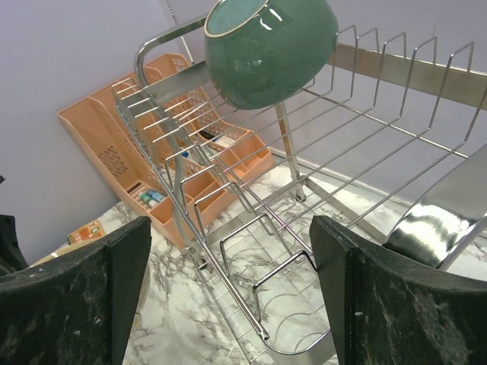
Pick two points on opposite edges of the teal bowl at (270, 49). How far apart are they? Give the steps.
Real span ≈ 12.8 cm
Edges: (205, 55), (330, 55)
Span in pixels = 330 − 205 = 125 px
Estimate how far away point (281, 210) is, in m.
0.669
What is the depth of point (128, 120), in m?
0.348
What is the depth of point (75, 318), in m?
0.080
